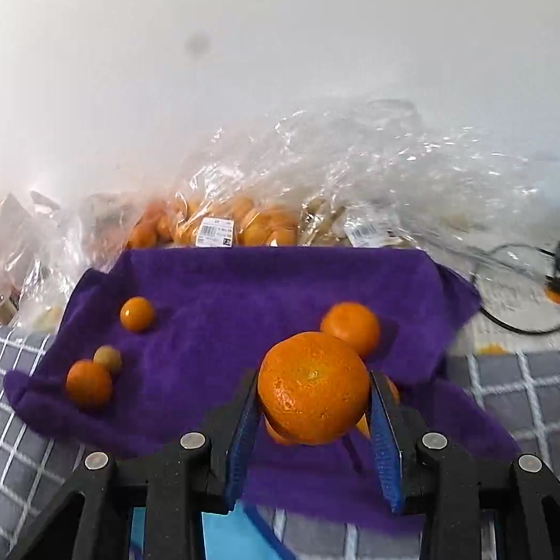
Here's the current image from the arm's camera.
Determine whether the orange seen at (311, 381) is wider than 0.07m. Write 1 for yes and 0 for no. Answer: 0
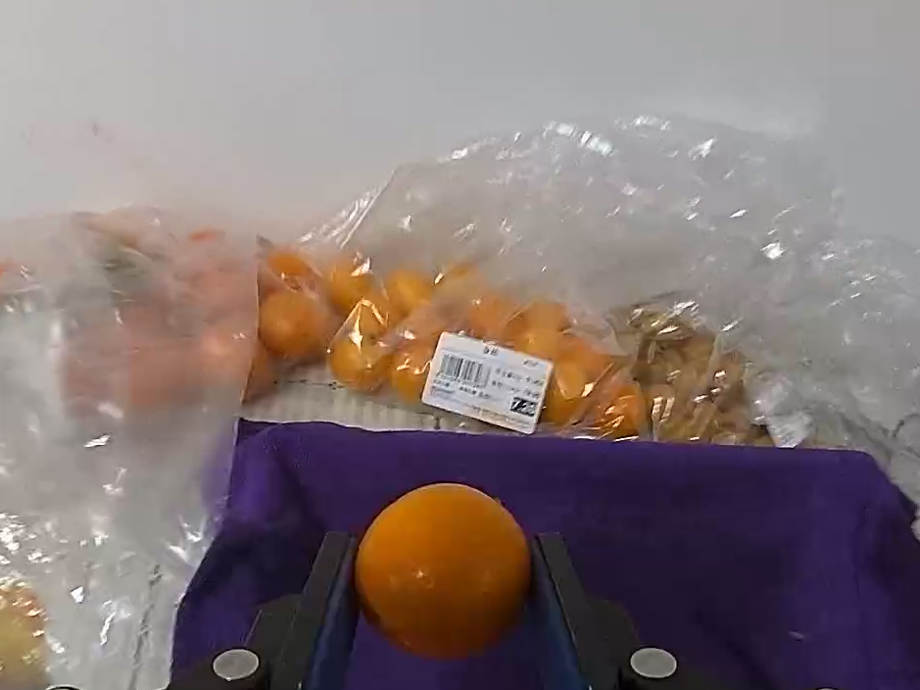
Determine whether the large orange seen at (443, 558) is wider than 0.01m. Write 1 for yes and 0 for no. Answer: 1
